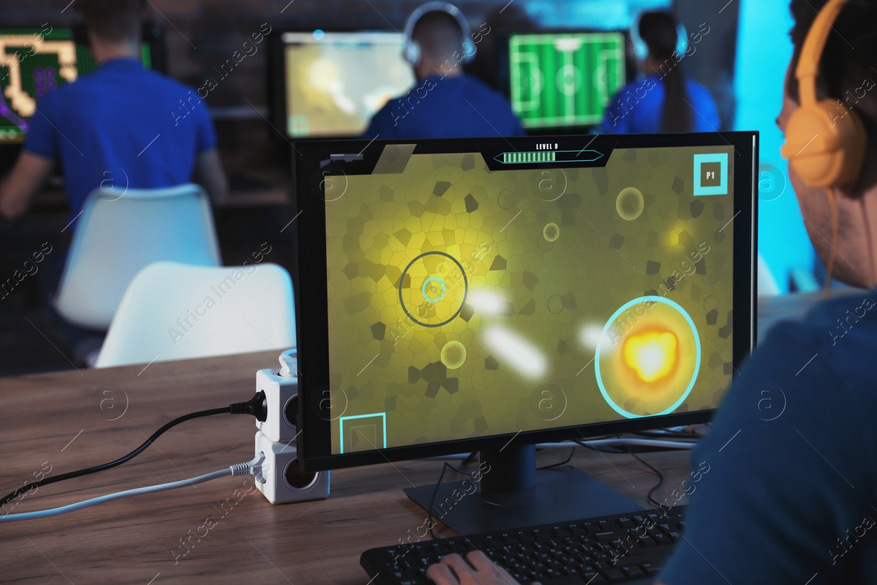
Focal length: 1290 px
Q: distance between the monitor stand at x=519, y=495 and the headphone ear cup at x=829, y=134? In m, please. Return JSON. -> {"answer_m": 0.54}
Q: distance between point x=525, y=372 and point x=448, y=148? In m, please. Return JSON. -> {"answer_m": 0.25}
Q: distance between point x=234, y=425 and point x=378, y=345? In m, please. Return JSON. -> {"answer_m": 0.40}
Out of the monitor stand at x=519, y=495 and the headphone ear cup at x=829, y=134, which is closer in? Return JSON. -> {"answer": "headphone ear cup"}
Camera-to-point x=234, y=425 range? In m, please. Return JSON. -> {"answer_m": 1.65}
